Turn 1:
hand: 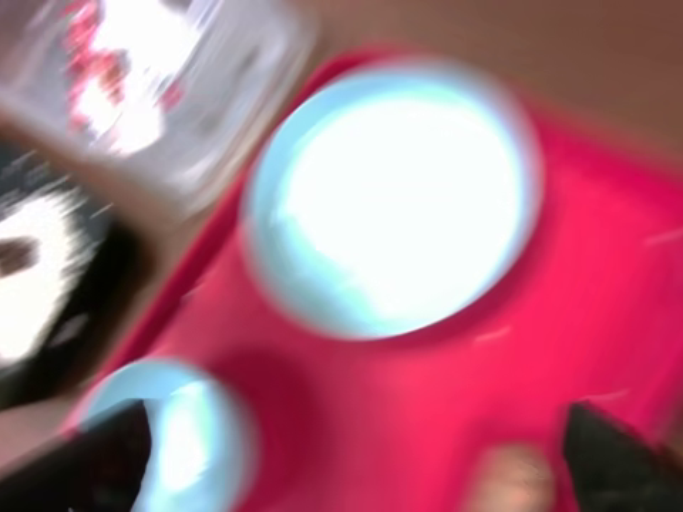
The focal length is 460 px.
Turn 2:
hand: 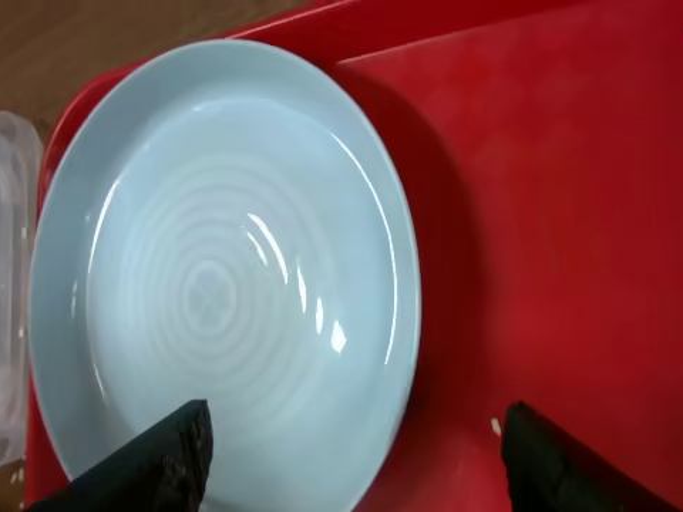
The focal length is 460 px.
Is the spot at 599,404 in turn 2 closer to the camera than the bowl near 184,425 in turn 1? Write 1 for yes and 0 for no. 1
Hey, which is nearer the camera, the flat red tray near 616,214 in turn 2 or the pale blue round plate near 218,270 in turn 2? flat red tray
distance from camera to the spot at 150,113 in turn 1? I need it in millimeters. 389
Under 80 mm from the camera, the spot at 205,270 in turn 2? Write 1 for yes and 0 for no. 0
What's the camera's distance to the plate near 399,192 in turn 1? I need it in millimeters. 314
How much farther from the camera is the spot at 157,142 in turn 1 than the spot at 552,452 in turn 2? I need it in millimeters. 320
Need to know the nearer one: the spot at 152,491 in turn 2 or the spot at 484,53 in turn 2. spot at 152,491 in turn 2
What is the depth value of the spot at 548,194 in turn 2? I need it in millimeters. 129
